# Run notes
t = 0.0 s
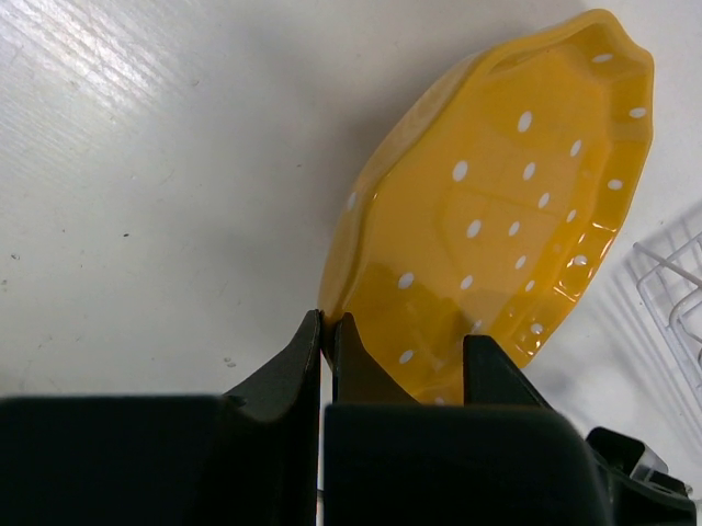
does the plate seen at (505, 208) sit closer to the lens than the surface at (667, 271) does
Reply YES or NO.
YES
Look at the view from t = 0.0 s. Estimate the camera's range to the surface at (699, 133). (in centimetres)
23.3 centimetres, roughly.
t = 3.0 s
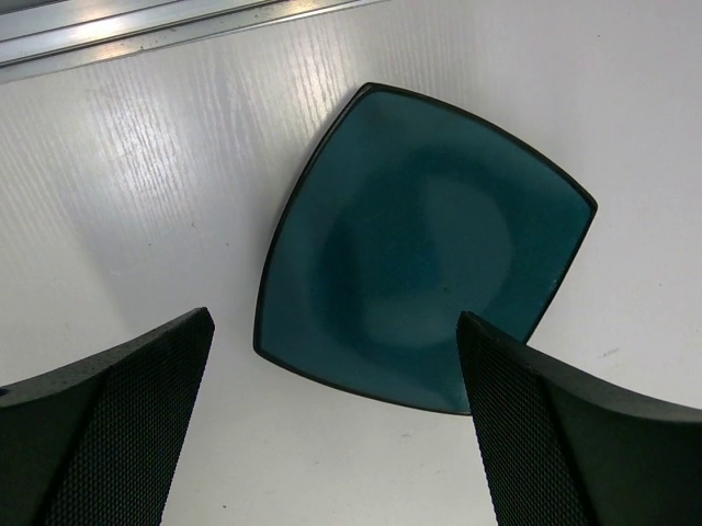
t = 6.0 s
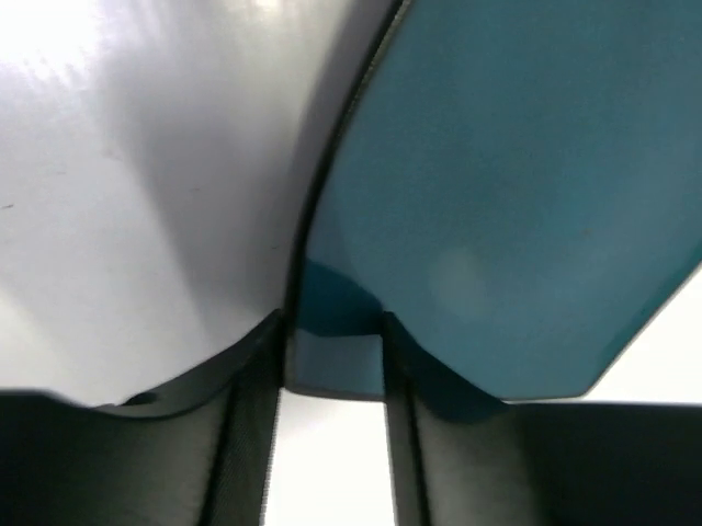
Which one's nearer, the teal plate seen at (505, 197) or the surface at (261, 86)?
I'd say the surface at (261, 86).
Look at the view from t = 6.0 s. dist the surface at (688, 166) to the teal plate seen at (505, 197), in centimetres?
Best guess: 7.4 centimetres.
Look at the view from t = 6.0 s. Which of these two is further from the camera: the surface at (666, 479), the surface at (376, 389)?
The surface at (376, 389) is the farther one.
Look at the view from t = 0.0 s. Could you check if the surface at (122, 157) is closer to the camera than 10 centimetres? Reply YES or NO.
NO
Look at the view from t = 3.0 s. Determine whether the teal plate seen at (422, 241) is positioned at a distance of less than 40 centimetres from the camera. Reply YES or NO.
YES
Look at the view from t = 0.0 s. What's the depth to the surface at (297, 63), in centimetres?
Approximately 17.1 centimetres.
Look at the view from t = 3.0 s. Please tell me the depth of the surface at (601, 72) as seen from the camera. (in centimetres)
26.2 centimetres, roughly.
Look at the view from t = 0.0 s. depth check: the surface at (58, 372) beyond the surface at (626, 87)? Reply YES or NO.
YES
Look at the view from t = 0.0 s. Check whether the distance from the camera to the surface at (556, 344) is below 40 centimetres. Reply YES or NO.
YES
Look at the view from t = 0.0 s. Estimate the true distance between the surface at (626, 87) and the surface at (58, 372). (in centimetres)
About 31.3 centimetres, straight-line.
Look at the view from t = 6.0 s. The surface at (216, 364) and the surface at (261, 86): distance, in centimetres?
Around 6.6 centimetres, point to point.
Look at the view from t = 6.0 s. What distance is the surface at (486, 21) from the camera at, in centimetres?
Estimated at 9.7 centimetres.
